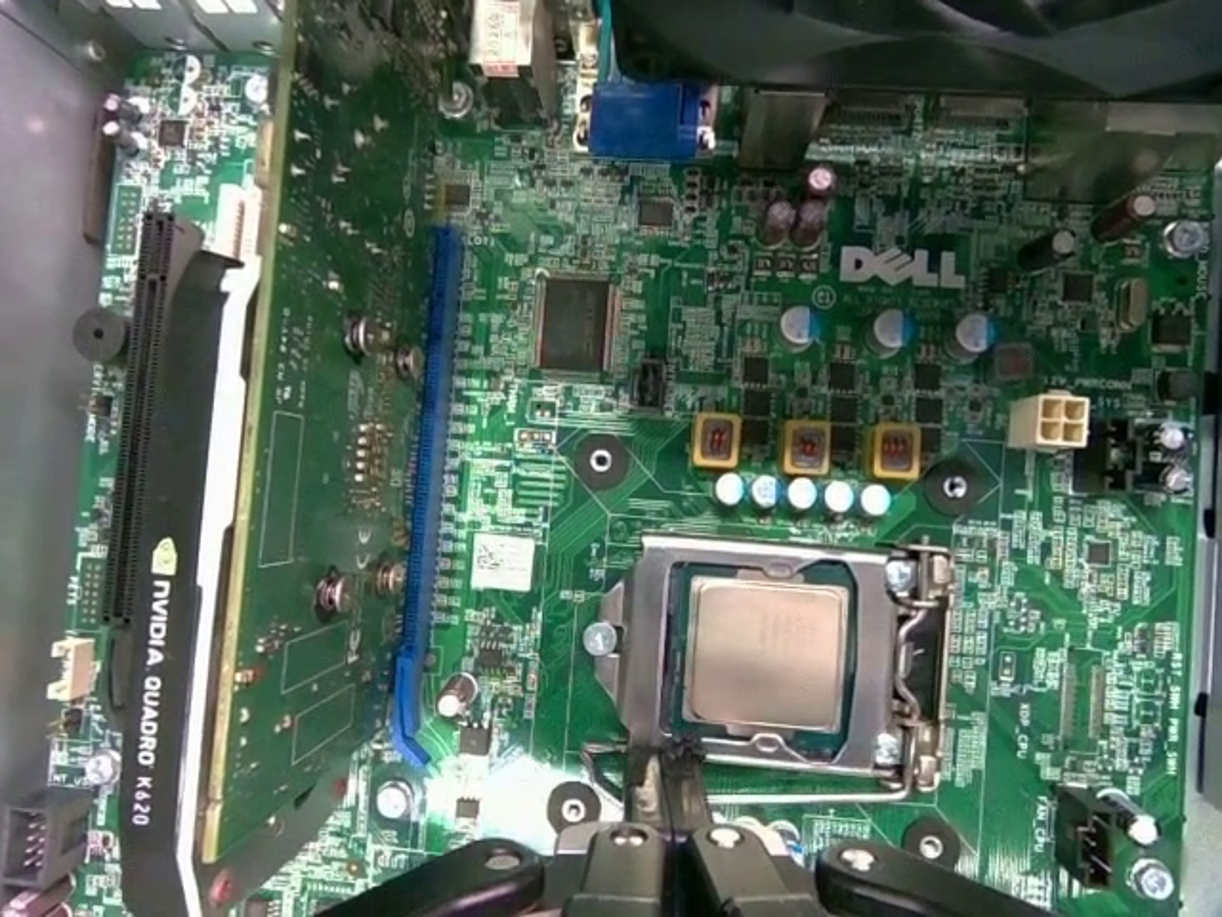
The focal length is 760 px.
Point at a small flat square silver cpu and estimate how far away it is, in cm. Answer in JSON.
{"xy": [764, 648], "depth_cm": 15.4}
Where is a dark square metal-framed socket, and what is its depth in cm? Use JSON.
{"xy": [904, 667], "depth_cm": 15.5}
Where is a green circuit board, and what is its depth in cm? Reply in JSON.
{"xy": [611, 402], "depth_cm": 16.4}
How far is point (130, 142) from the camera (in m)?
0.172
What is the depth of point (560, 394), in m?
0.165
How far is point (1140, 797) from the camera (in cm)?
15.4
